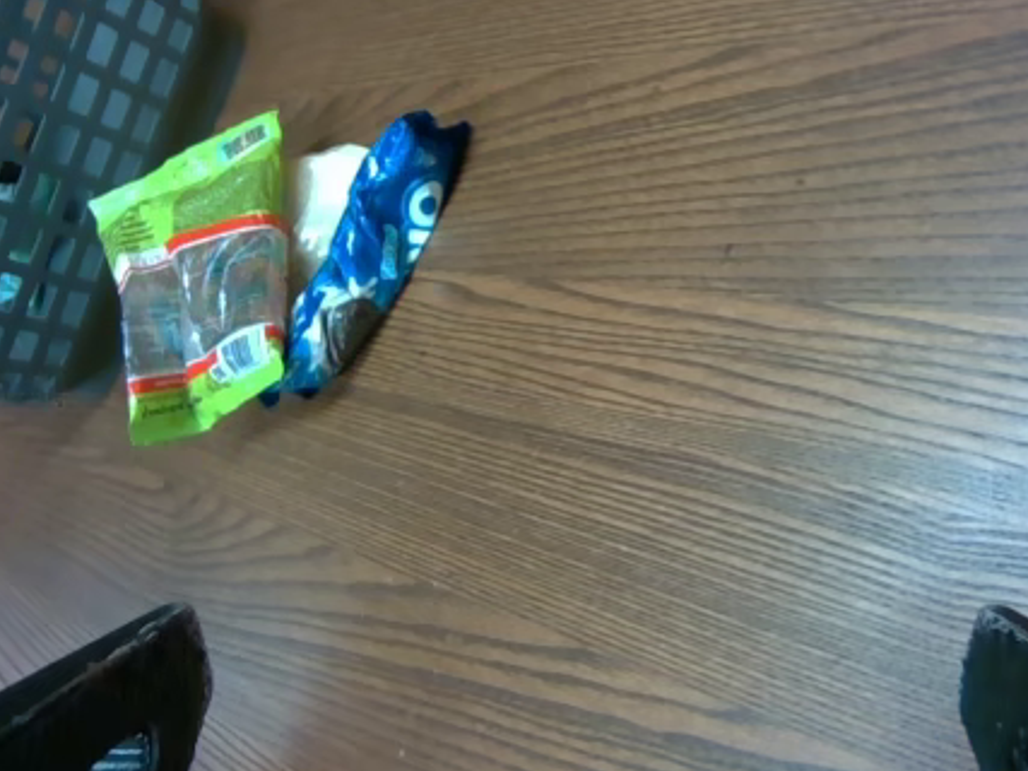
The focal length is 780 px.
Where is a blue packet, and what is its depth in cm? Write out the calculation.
Position in the image: (408, 172)
Edge pixels: (301, 393), (435, 120)
Size in the image = √((435 − 301)² + (393 − 120)²) = 304 px
Actual size ≈ 17.0 cm
Depth = focal length × actual size / size in the image = 780 × 17.0 / 304 = 43.6 cm
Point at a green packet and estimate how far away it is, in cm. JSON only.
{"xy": [188, 222], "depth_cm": 46.4}
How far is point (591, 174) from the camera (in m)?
0.40
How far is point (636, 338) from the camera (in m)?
0.36
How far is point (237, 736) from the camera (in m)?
0.46
